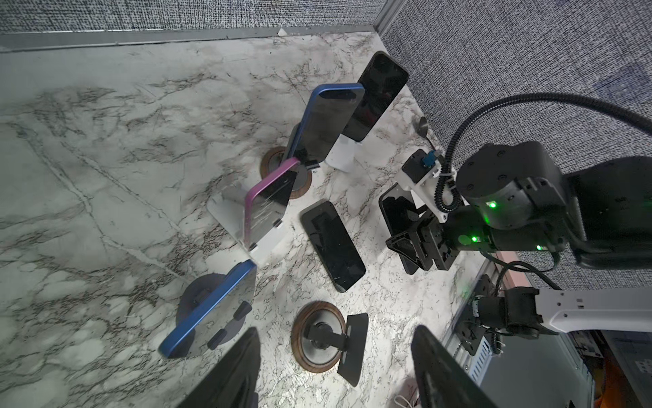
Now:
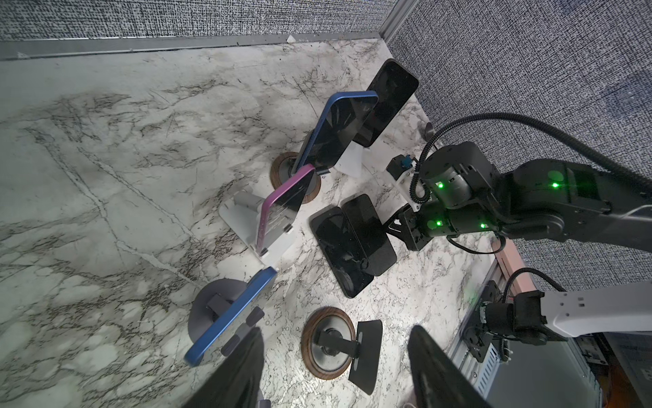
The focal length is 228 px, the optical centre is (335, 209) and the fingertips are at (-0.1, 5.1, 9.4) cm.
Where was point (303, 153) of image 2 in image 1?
[291, 146]
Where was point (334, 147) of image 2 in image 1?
[323, 141]
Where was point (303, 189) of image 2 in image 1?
[289, 183]
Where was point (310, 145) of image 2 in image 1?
[297, 138]
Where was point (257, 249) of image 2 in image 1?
[246, 244]
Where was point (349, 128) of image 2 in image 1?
[337, 121]
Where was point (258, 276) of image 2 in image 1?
[236, 269]
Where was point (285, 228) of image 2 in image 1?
[274, 223]
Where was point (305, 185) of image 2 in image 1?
[291, 178]
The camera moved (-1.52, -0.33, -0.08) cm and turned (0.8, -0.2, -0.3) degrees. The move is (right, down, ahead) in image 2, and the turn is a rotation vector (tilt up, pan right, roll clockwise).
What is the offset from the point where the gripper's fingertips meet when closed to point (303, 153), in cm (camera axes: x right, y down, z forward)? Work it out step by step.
Same point in image 1: (291, 146)
Lens distortion: small
Without the rotation = (291, 146) rotated by (-0.8, 0.2, 0.3) degrees = (292, 149)
Parallax in x = 292 - 303 = -11 px
Pixels from centre = 292 - 335 = -43 px
Depth = (focal length · move right - pixels from centre · move ahead) / parallax = (228 · (-1.52) - (-43) · (-0.08)) / (-11) = (-346.56 - 3.44) / (-11) = -350 / (-11) = 31.8 cm
Right of the camera ≈ -4.4 cm
Down from the camera ≈ -7.3 cm
From the fingertips = (right, down, depth) - fingertips = (-4.4, -7.3, 31.8) - (-0.1, 5.1, 9.4) = (-4.3, -12.4, 22.4) cm
Between the fingers? no
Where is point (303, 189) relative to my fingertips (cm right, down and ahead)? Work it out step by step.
Same point in image 1: (289, 183)
Lens distortion: small
Without the rotation = (289, 183) rotated by (-0.8, 0.2, 0.3) degrees = (290, 186)
Parallax in x = 290 - 303 = -13 px
Pixels from centre = 290 - 335 = -45 px
Depth = (focal length · move right - pixels from centre · move ahead) / parallax = (228 · (-1.52) - (-45) · (-0.08)) / (-13) = (-346.56 - 3.6) / (-13) = -350.16 / (-13) = 26.9 cm
Right of the camera ≈ -3.8 cm
Down from the camera ≈ -2.2 cm
From the fingertips = (right, down, depth) - fingertips = (-3.8, -2.2, 26.9) - (-0.1, 5.1, 9.4) = (-3.7, -7.3, 17.5) cm
Between the fingers? no
